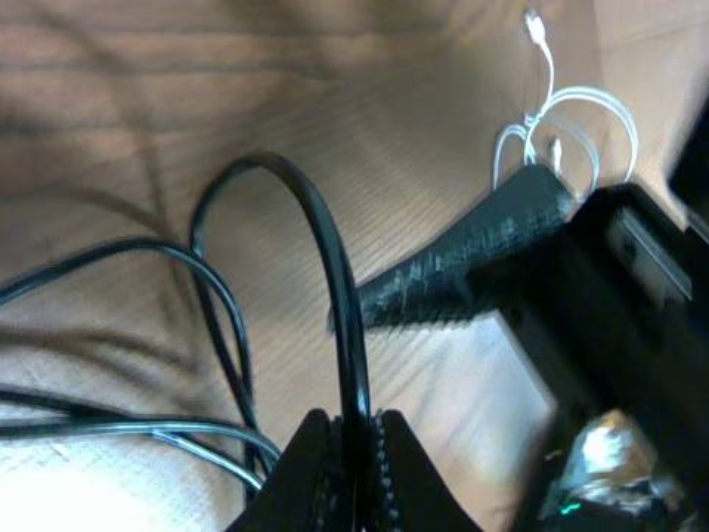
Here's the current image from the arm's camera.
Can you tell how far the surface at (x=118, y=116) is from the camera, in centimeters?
15.9 centimeters or so.

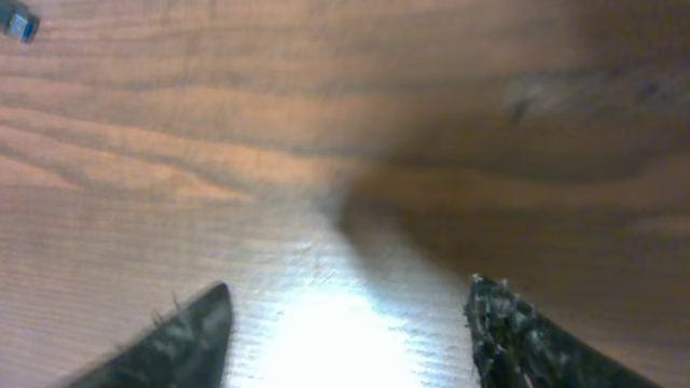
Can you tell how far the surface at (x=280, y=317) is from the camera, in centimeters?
14.7 centimeters or so.

